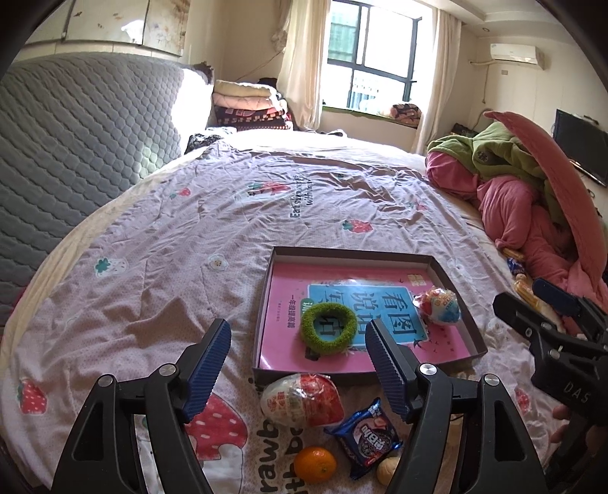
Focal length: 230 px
1. How much more distant from the viewpoint is the lilac strawberry sheet seen at (190, 243) than the blue-and-white toy egg seen at (439, 306)? A rough figure will do. Write numbers in words.
Twelve centimetres
2. What is the distance between the lilac strawberry sheet seen at (190, 243) and the red-and-white toy egg seen at (302, 399), measured point to point? A rough figure will do. Write numbers in words.
Thirty-four centimetres
3. how far past the blue snack packet seen at (367, 433) is the spot at (424, 76), depth-wise
A rough figure will do. Write numbers in words.
One hundred ninety-four centimetres
4. Depth estimate for the red-and-white toy egg seen at (302, 399), please. A rough figure will do. Write numbers in words.
Eighteen centimetres
5. Camera-wise, the spot at (342, 341) or the spot at (380, 111), which is closer?
The spot at (342, 341)
6. How long would a straight line from the spot at (382, 309) to the spot at (342, 341) be? A rough figure will do. Write numbers in words.
Ten centimetres
